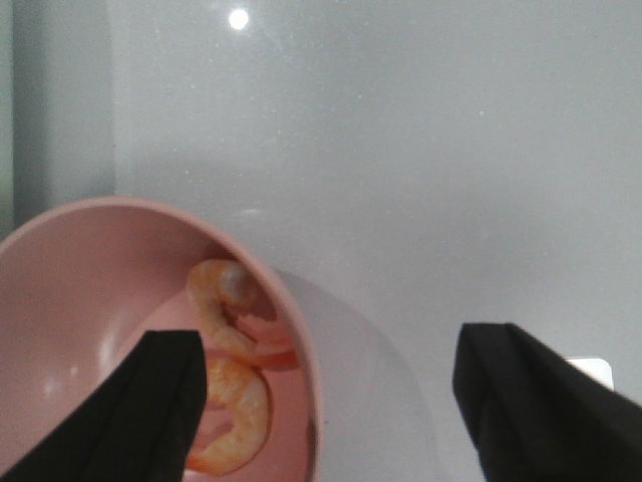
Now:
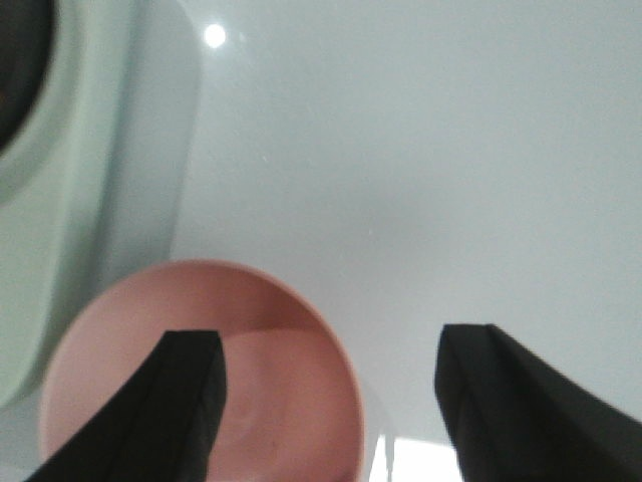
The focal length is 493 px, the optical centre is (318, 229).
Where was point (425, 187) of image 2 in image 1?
[392, 76]
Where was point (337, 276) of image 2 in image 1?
[307, 220]
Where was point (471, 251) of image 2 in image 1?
[471, 143]
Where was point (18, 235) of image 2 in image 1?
out of view
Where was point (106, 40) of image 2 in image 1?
out of view
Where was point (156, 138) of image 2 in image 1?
[66, 110]
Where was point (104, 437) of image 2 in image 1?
on the gripper
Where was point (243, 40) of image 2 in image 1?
out of view
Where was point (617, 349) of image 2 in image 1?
out of view
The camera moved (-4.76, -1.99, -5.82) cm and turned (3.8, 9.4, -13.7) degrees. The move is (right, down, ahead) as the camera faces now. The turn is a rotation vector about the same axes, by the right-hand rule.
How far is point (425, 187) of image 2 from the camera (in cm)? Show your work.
Match in image 1: (392, 76)
Lens distortion: small
Without the rotation = (392, 76) rotated by (-3.8, -9.4, 13.7) degrees = (340, 125)
Parallax in x = 340 - 425 = -85 px
Pixels from centre = 340 - 318 = 22 px
Depth = (focal length × move right - pixels from centre × move ahead) / parallax = (493 × (-4.76) - 22 × (-5.82)) / (-85) = (-2346.68 - (-128.04)) / (-85) = -2218.64 / (-85) = 26.1 cm
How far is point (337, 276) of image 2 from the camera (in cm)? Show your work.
Match in image 1: (307, 220)
Lens distortion: small
Without the rotation = (307, 220) rotated by (-3.8, -9.4, 13.7) degrees = (224, 240)
Parallax in x = 224 - 337 = -113 px
Pixels from centre = 224 - 318 = -94 px
Depth = (focal length × move right - pixels from centre × move ahead) / parallax = (493 × (-4.76) - (-94) × (-5.82)) / (-113) = (-2346.68 - 547.08) / (-113) = -2893.76 / (-113) = 25.6 cm
